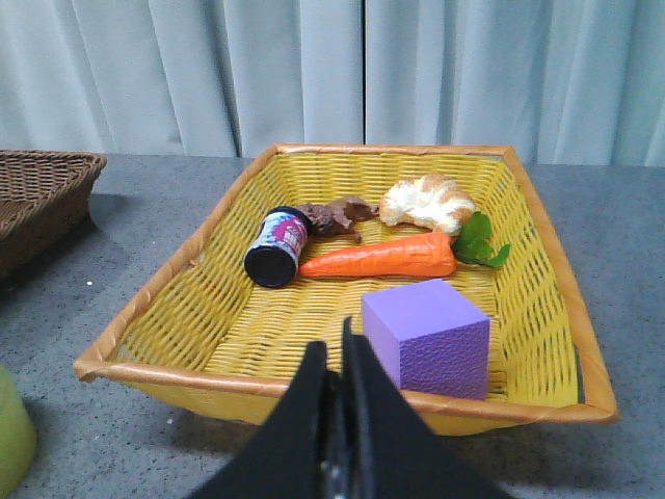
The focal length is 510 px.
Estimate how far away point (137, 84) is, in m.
0.747
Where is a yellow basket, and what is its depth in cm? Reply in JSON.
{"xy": [211, 342], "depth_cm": 38.9}
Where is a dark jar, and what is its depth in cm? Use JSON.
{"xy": [273, 255], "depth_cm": 44.2}
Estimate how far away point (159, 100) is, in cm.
75.5
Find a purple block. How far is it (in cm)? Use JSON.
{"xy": [428, 335], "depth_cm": 29.1}
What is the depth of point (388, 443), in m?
0.073
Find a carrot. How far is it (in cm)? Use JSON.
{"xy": [426, 255], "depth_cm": 45.7}
